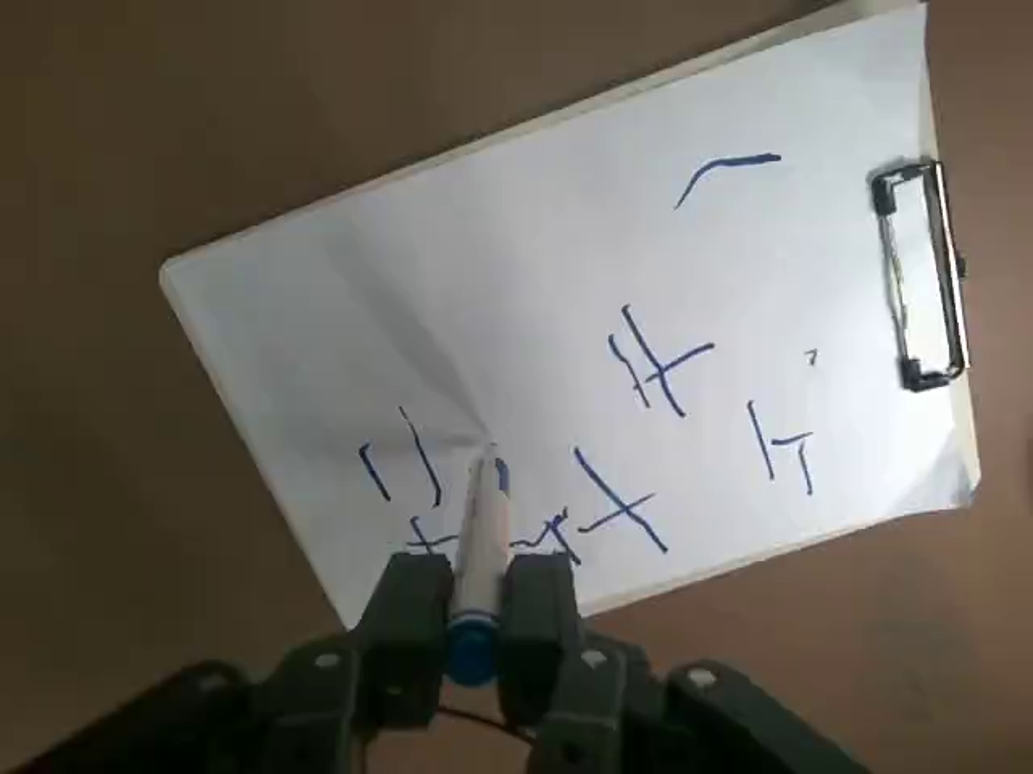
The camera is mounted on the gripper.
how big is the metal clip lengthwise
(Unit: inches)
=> 3.8
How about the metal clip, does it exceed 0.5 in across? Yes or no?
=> yes
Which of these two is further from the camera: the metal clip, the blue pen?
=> metal clip
